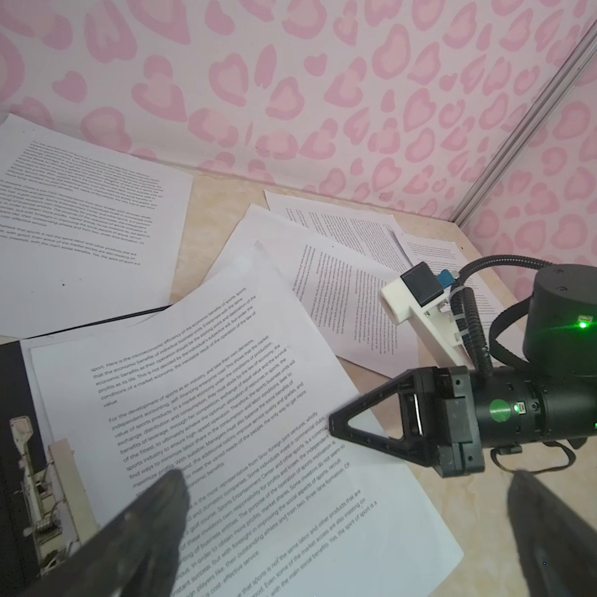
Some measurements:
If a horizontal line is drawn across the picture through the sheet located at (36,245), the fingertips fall below it.
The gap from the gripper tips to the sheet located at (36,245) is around 38.5 cm.
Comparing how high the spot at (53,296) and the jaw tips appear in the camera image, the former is higher.
